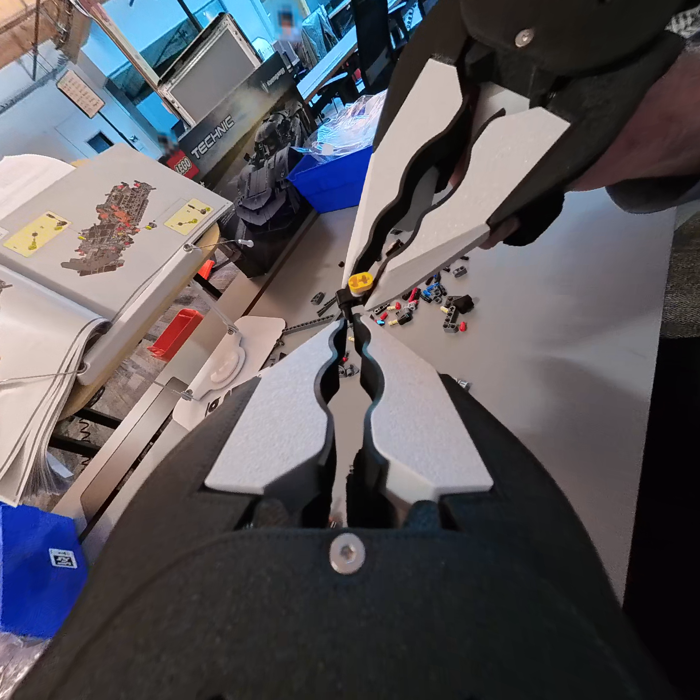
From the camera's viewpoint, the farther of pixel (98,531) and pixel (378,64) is pixel (378,64).
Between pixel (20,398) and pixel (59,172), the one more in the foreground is pixel (20,398).
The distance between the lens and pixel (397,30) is 245.1cm.
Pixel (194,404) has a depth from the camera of 49.7cm.
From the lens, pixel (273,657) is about 3.9cm away.
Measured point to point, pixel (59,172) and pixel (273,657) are 61.4cm apart.
